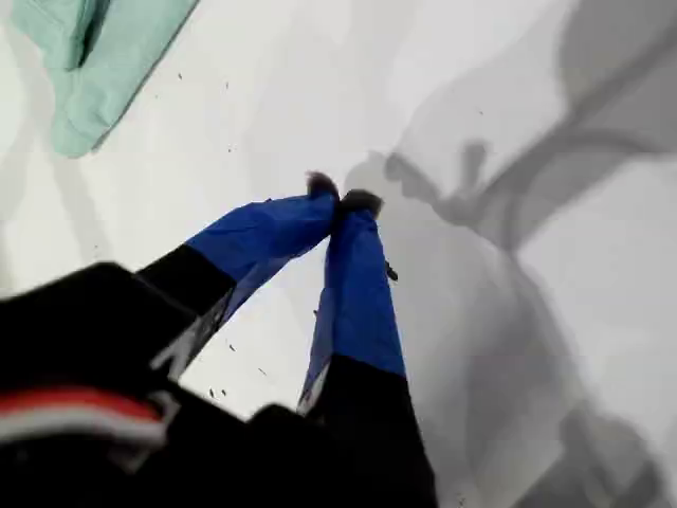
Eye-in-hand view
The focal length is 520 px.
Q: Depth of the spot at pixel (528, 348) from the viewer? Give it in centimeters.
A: about 15 centimeters
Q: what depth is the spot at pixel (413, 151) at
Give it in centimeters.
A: about 17 centimeters
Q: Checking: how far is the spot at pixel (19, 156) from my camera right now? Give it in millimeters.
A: about 363 millimeters
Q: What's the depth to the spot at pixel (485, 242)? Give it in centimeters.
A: about 16 centimeters
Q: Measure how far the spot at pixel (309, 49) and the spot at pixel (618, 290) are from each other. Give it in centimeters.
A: about 13 centimeters
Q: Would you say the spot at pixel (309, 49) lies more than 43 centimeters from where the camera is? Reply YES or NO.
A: NO
